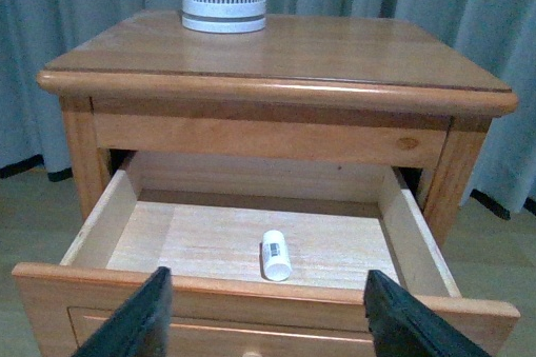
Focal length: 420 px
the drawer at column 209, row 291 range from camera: 29 cm
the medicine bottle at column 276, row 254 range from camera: 44 cm
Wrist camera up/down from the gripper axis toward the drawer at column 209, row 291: Down
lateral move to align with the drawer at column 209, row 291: 2 cm to the left
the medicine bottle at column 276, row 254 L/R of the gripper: Right
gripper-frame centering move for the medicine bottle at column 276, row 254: 4 cm to the right, 20 cm down
